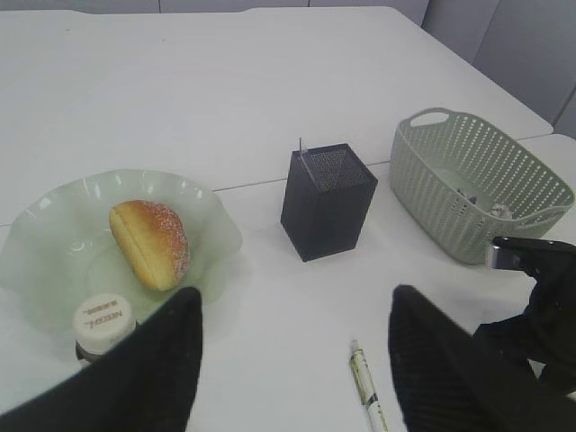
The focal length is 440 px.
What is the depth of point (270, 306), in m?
0.463
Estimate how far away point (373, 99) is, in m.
0.825
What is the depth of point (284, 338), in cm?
43.8
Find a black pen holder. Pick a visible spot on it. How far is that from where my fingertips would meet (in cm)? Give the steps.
Where the fingertips would meet: pixel (297, 316), depth ≈ 12.0 cm
Black pen holder: pixel (330, 186), depth ≈ 44.8 cm
Ahead = object depth - fingertip depth = 44.8 - 12.0 = 32.8 cm
Right of the fingertips ≈ 4.0 cm
Down from the fingertips ≈ -4.6 cm
Distance = √(ahead² + right² + down²) = √(32.8² + 4.0² + (-4.6)²) = 33.4 cm
